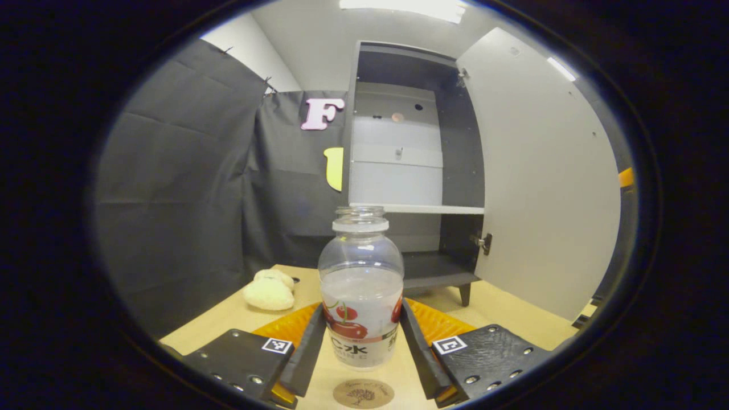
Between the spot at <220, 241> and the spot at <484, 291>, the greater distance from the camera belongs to the spot at <220, 241>.
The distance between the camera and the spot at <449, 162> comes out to 22 in.
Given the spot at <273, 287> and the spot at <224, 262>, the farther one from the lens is the spot at <224, 262>.
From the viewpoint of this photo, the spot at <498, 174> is 12 in away.
